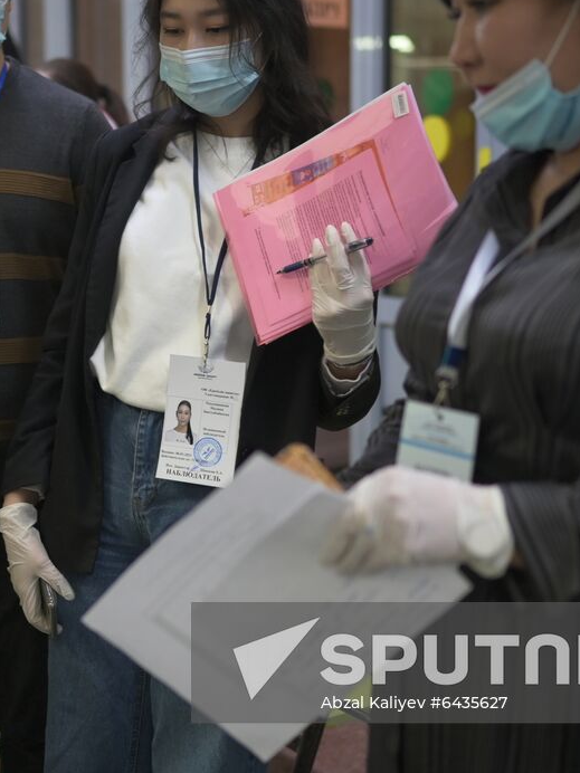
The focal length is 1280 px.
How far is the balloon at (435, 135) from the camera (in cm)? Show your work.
Edges: (427, 116), (444, 160)
Real size ≈ 17.4 cm
Size in the image = sqrt((444 - 427)^2 + (160 - 116)^2) = 47 px
Depth = focal length * real size / size in the image = 1280 * 17.4 / 47 = 473.9 cm
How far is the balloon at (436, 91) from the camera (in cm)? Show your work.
Edges: (437, 67), (437, 115)
Real size ≈ 17.6 cm
Size in the image = 115 - 67 = 48 px
Depth = focal length * real size / size in the image = 1280 * 17.6 / 48 = 469.3 cm
